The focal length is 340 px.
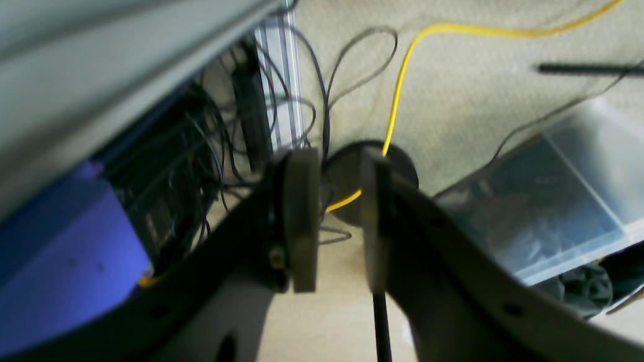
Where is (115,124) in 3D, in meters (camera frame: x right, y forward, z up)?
(-0.091, 0.154, 0.025)

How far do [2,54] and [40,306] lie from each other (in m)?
0.079

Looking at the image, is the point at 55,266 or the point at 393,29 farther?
the point at 393,29

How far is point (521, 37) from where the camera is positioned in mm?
562

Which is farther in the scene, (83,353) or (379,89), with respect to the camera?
(379,89)

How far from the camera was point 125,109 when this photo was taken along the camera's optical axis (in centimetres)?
16.1

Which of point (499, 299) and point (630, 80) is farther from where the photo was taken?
point (630, 80)

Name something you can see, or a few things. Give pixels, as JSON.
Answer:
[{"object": "yellow cable", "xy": [445, 28]}, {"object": "clear plastic bin", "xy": [609, 215]}]

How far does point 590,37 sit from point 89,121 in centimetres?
71.7

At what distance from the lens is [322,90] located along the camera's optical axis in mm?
636

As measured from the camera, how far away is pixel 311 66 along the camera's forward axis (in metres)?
0.612

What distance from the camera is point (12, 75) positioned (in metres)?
0.113

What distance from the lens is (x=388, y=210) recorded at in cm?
9.0

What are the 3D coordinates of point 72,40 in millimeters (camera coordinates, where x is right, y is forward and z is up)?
(-97, 136, 54)

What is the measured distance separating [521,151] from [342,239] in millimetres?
449

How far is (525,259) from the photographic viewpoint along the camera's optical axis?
51.5cm

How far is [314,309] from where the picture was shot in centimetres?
103.0

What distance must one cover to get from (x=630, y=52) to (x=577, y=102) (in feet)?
0.348
